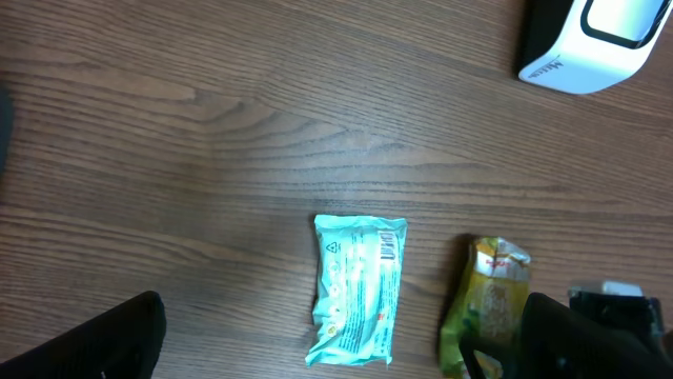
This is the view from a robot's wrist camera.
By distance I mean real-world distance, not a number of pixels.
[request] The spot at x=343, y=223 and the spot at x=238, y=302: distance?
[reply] 11.4 cm.
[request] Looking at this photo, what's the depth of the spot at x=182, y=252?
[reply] 28.5 cm.
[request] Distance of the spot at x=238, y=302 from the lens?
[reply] 29.5 cm.
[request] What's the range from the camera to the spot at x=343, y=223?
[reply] 30.3 cm.
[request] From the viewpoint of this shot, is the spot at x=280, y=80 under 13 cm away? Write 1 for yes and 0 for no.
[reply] 0
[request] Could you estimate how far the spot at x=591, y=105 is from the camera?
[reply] 35.5 cm.
